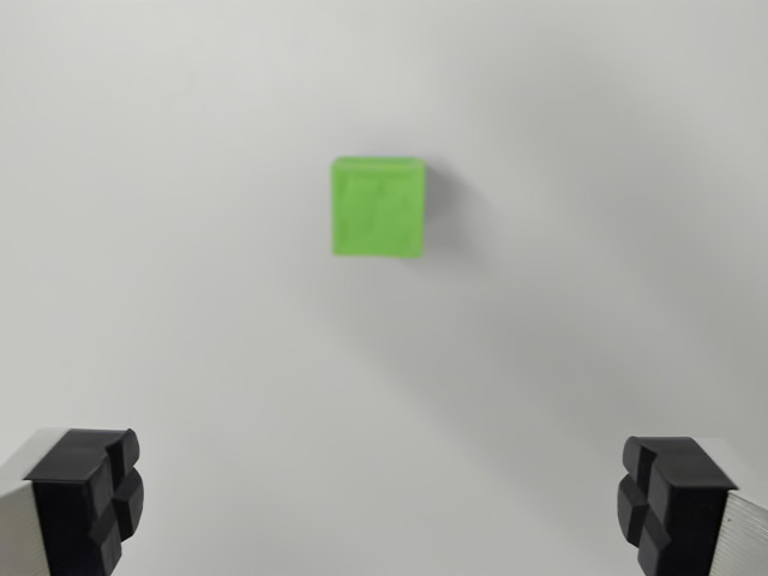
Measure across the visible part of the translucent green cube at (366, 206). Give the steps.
Actual span ≈ 5.4 cm
Opposite edges: (333, 206), (424, 208)
Span in the image = √((424 − 333)² + (208 − 206)²) = 91 px
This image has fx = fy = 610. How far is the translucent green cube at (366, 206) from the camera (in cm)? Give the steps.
Depth = focal length × actual span ÷ span in the image = 610 × 5.4 ÷ 91 = 36.2 cm
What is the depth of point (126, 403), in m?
0.502
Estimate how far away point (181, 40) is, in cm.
42.8
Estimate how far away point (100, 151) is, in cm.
44.7
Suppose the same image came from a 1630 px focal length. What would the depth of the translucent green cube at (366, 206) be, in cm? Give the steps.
Depth = focal length × actual span ÷ span in the image = 1630 × 5.4 ÷ 91 = 96.7 cm
